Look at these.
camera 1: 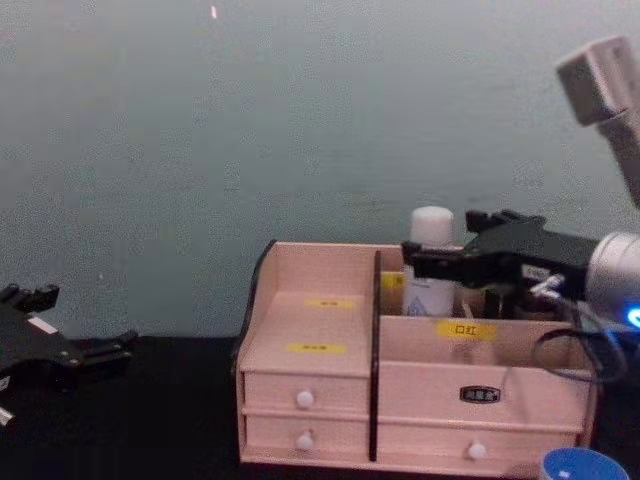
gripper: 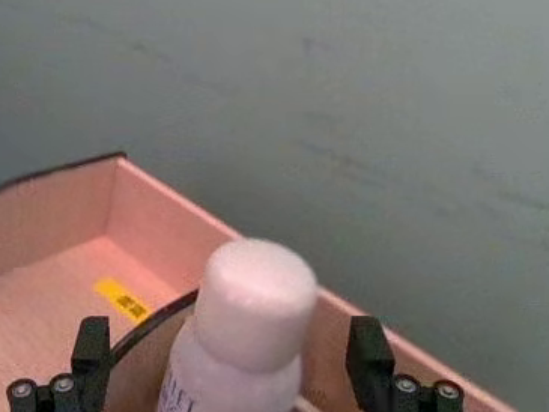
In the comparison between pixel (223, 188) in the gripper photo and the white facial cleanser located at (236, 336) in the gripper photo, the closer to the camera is the white facial cleanser located at (236, 336) in the gripper photo.
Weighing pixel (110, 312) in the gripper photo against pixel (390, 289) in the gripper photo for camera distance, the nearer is pixel (110, 312) in the gripper photo.
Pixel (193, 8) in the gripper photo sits 36.4 centimeters from the camera.
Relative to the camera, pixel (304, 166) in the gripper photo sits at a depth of 36.6 centimeters.
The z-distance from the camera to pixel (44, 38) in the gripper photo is 43.4 centimeters.
